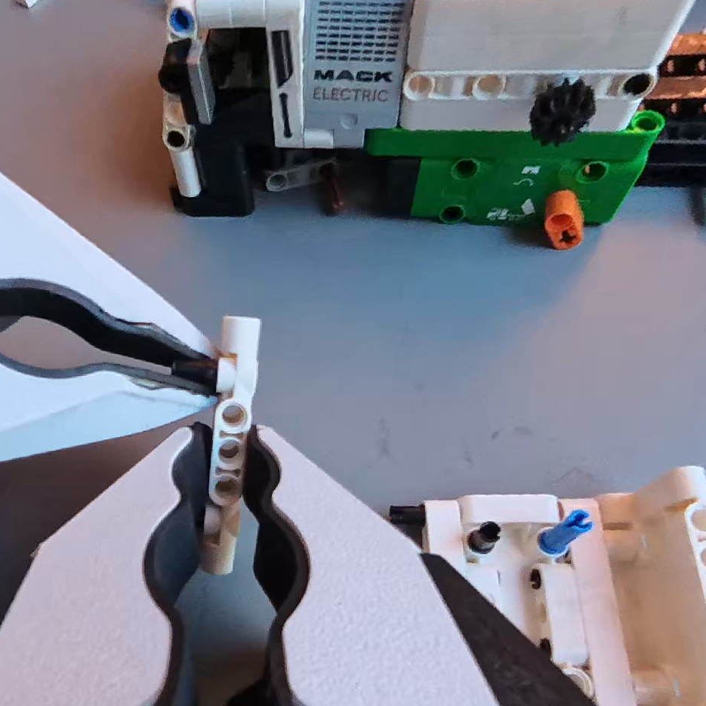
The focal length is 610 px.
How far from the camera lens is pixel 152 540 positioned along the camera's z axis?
0.290ft

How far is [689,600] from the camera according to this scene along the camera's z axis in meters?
0.13

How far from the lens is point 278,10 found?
0.518 ft

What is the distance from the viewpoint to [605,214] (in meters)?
0.20

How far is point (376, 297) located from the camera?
0.19 meters

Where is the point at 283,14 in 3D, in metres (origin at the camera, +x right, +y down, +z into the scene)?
(-0.019, -0.072, 0.159)

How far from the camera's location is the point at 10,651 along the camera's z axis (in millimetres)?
64

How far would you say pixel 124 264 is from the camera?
0.20 meters

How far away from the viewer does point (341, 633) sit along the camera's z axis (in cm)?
7.6

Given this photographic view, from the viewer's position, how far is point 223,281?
7.67 inches

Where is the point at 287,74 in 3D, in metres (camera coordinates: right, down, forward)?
(-0.019, -0.065, 0.170)
